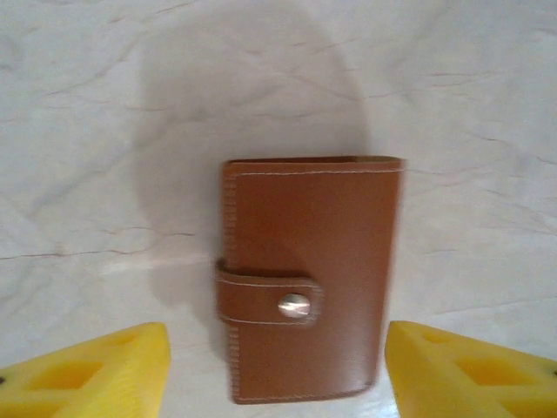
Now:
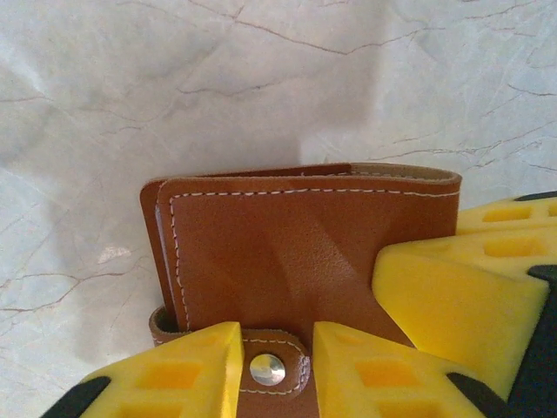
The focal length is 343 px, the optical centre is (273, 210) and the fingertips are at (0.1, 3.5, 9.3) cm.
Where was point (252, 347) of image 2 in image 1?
[280, 291]
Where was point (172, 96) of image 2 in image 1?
[248, 117]
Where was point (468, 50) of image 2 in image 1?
[436, 104]
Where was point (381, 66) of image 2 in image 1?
[380, 109]
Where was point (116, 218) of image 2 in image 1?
[194, 193]
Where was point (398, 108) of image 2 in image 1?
[391, 137]
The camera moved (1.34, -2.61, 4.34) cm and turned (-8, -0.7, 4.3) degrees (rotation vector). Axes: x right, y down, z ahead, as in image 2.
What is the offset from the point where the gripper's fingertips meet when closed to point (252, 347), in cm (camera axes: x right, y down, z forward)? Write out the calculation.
Same point in image 1: (280, 291)
Lens distortion: small
Without the rotation = (280, 291) rotated by (8, 0.7, -4.3) degrees = (288, 241)
Parallax in y = 241 − 347 = -106 px
Pixels from centre = 241 − 210 = 31 px
Depth = (focal length × move down − pixels from centre × move ahead) ÷ parallax = (343 × (-2.61) − 31 × 4.34) ÷ (-106) = (-895.23 − 134.54) ÷ (-106) = -1029.77 ÷ (-106) = 9.7 cm
Right of the camera = (x − centre x) × depth ÷ focal length = (252 − 273) × 9.7 ÷ 343 = -0.6 cm
Down from the camera = (y − centre y) × depth ÷ focal length = (347 − 210) × 9.7 ÷ 343 = 3.9 cm
From the fingertips = (right, down, depth) − fingertips = (-0.6, 3.9, 9.7) − (0.1, 3.5, 9.3) = (-0.7, 0.4, 0.4) cm
Would closing now pinch that exact spot? yes
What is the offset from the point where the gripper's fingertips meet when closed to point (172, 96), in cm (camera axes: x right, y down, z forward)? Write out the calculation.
Same point in image 1: (248, 117)
Lens distortion: small
Without the rotation = (248, 117) rotated by (8, 0.7, -4.3) degrees = (242, 66)
Parallax in x = 242 − 172 = 70 px
Pixels from centre = 242 − 273 = -31 px
Depth = (focal length × move right − pixels from centre × move ahead) ÷ parallax = (343 × 1.34 − (-31) × 4.34) ÷ 70 = (459.62 − (-134.54)) ÷ 70 = 594.16 ÷ 70 = 8.5 cm
Right of the camera = (x − centre x) × depth ÷ focal length = (172 − 273) × 8.5 ÷ 343 = -2.5 cm
Down from the camera = (y − centre y) × depth ÷ focal length = (96 − 210) × 8.5 ÷ 343 = -2.8 cm
From the fingertips = (right, down, depth) − fingertips = (-2.5, -2.8, 8.5) − (0.1, 3.5, 9.3) = (-2.6, -6.3, -0.8) cm
Would closing now pinch that exact spot? no
